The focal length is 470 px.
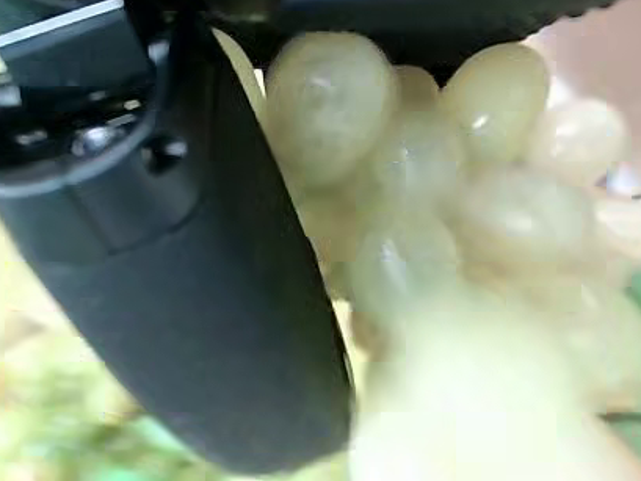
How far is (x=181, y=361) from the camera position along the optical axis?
0.069m

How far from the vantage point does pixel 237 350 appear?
0.226 feet

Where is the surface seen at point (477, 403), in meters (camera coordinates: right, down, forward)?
(0.023, 0.024, 0.072)

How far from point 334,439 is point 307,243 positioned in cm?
3.9

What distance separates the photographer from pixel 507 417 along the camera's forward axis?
0.072m

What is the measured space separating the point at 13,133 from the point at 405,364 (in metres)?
0.062

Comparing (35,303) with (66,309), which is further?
(35,303)

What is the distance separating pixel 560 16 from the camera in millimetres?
64

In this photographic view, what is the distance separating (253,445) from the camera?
3.27 inches

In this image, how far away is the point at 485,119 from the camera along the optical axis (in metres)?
0.086

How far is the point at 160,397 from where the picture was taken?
7.3cm

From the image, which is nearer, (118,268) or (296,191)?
(118,268)

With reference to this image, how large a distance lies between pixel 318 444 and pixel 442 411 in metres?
0.027

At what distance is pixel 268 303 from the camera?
6.8 cm

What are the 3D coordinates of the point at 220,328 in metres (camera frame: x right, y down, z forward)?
(-0.014, 0.012, 0.066)

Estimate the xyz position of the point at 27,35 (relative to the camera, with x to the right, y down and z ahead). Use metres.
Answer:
(-0.032, -0.022, 0.048)

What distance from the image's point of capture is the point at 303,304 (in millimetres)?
74

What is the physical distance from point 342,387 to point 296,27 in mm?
61

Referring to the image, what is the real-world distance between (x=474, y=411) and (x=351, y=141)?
0.146 ft

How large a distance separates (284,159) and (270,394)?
0.123 feet
